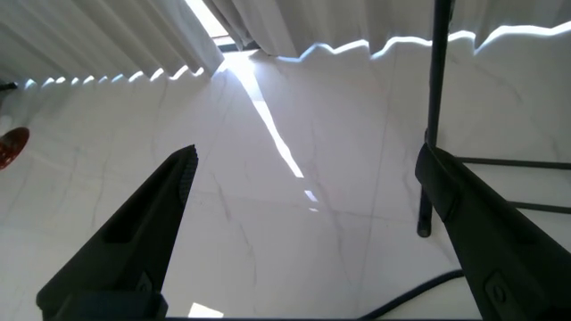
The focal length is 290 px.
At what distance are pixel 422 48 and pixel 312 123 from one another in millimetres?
592

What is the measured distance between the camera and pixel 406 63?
1.274 meters

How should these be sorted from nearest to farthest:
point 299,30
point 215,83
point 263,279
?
point 263,279 → point 299,30 → point 215,83

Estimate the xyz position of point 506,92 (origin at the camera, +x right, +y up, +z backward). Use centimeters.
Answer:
(82.4, 25.7, -105.7)

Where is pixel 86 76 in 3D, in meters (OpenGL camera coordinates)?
(-1.478, 0.647, -2.166)

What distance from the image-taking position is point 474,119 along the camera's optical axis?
1052 millimetres

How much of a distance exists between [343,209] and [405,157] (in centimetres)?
30.2

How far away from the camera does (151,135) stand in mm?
1660

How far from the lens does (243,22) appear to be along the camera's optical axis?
1506mm

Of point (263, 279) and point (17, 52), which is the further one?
point (17, 52)

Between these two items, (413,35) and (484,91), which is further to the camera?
(413,35)

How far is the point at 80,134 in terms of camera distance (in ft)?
6.261

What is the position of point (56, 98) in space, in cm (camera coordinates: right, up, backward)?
(-176.9, 49.6, -224.2)

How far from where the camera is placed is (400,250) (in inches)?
36.84

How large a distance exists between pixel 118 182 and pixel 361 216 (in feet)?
4.259

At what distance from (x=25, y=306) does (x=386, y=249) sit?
1700mm

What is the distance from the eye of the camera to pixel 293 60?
153.1 cm

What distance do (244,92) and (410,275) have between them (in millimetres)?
1149

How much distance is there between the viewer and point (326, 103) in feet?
4.361

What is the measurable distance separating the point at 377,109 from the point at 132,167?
1305mm

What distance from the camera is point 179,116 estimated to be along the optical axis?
1648mm

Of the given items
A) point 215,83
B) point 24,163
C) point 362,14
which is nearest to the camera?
point 362,14

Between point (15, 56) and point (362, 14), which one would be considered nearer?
point (362, 14)
